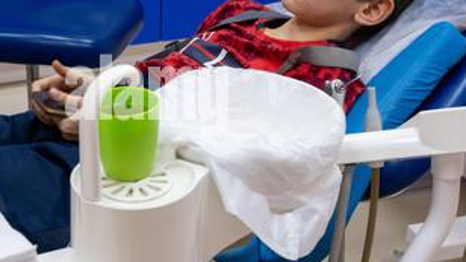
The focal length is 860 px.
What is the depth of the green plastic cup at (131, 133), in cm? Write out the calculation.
Endpoints: (128, 85), (128, 182)
Real size ~ 9.3 cm
Size in the image = 182 - 85 = 97 px
Distance from the camera = focal length * real size / size in the image = 860 * 9.3 / 97 = 82.5 cm
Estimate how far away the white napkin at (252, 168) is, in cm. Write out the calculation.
Endpoints: (280, 74), (280, 256)
Real size ~ 18.8 cm
Size in the image = 256 - 74 = 182 px
Distance from the camera = focal length * real size / size in the image = 860 * 18.8 / 182 = 88.8 cm
